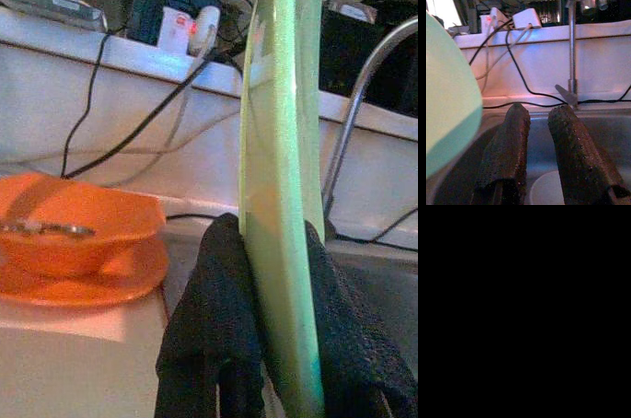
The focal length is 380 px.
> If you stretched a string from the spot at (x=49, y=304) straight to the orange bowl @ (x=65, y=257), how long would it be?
0.04 m
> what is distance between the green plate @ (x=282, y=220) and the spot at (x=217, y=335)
0.02 m
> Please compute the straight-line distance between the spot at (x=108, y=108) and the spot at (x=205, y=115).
0.13 m
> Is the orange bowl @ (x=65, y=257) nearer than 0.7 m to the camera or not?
yes
